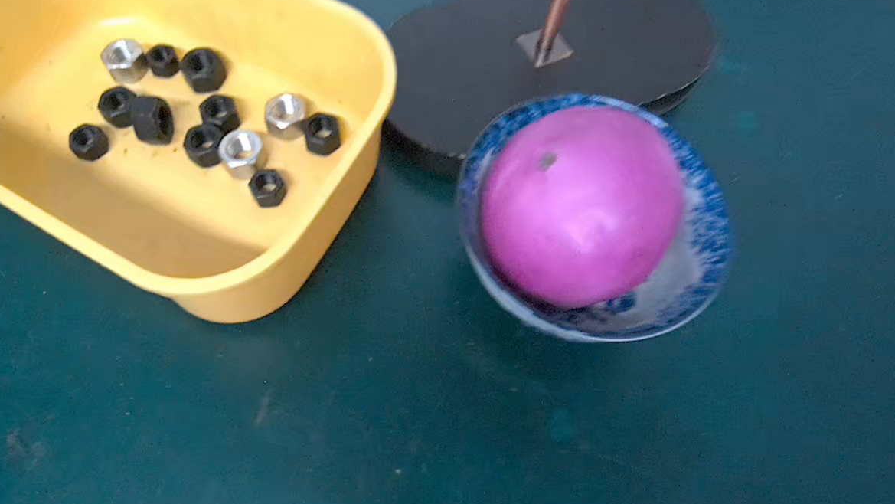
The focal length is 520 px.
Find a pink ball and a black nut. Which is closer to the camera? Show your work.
Pink ball: pixel (583, 191), depth: about 20.4 cm
Black nut: pixel (205, 73), depth: about 31.6 cm
Depths: 20.4 < 31.6
Closer: pink ball
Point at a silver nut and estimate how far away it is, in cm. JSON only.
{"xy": [287, 111], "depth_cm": 31.5}
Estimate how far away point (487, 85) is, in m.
0.307
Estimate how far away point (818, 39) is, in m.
0.354
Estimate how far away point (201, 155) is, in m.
0.295
